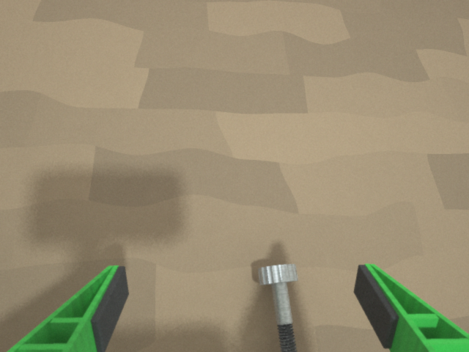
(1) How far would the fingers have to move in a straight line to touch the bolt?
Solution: About 0.05 m.
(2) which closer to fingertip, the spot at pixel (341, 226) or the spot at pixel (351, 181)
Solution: The spot at pixel (341, 226).
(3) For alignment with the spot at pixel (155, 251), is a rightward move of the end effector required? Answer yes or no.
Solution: No.
